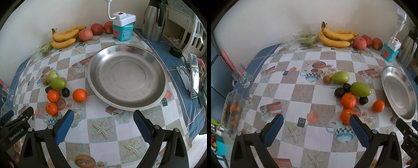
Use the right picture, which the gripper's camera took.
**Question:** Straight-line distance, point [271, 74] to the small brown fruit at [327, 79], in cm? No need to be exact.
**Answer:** 25 cm.

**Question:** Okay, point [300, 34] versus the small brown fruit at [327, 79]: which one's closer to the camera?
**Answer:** The small brown fruit at [327, 79].

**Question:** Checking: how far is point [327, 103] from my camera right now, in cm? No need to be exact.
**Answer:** 21 cm.

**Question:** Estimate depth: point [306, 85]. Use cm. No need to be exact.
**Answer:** 25 cm.

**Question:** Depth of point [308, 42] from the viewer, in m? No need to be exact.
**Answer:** 0.36 m.

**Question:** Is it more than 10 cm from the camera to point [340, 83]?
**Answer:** Yes.

